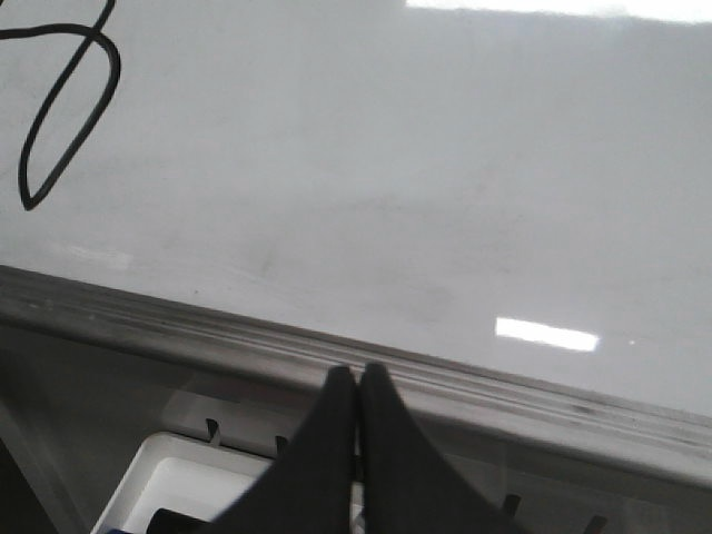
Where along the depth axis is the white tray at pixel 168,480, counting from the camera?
31.0 cm
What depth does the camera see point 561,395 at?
16.8 cm
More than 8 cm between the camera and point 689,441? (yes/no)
yes
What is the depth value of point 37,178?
20.7 cm
